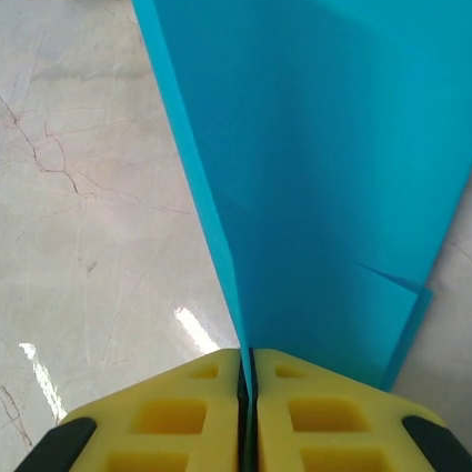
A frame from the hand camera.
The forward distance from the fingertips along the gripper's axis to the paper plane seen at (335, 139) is 2.6 cm.
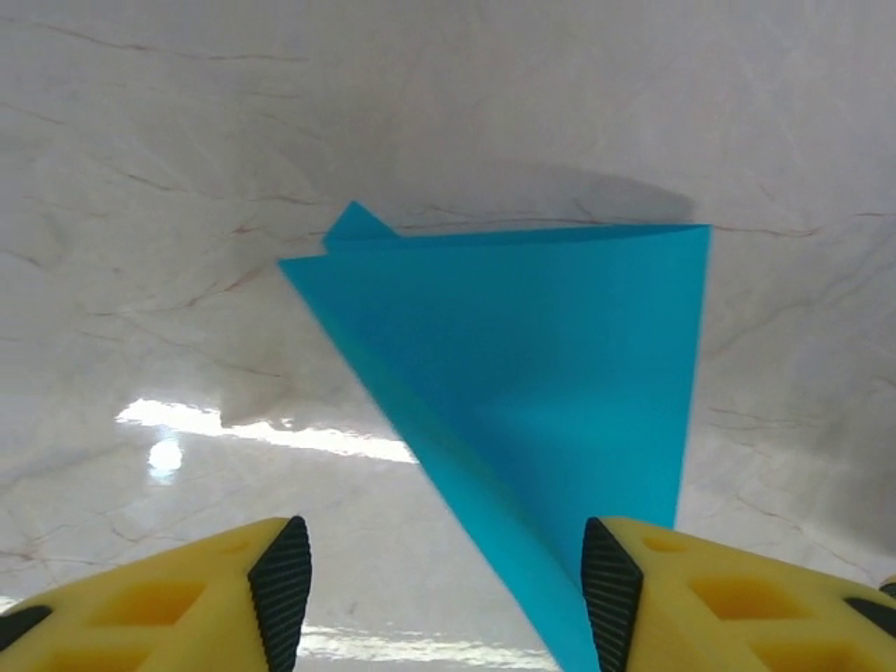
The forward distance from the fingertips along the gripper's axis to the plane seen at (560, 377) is 4.2 cm.
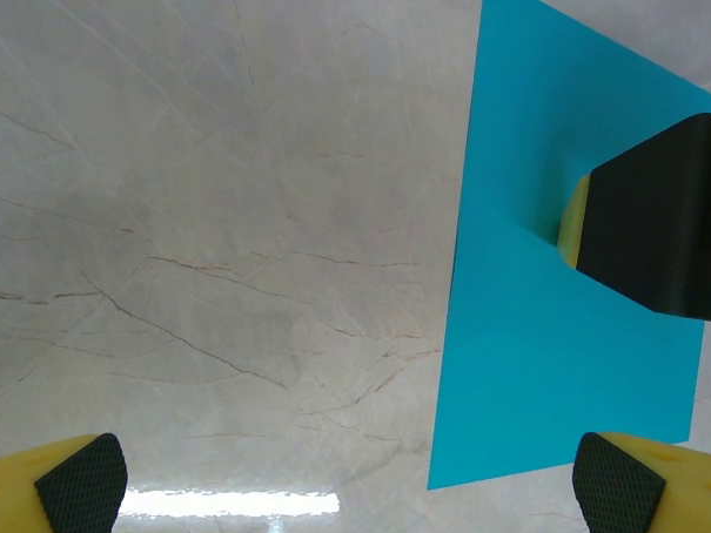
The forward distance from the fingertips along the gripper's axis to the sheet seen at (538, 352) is 9.9 cm.
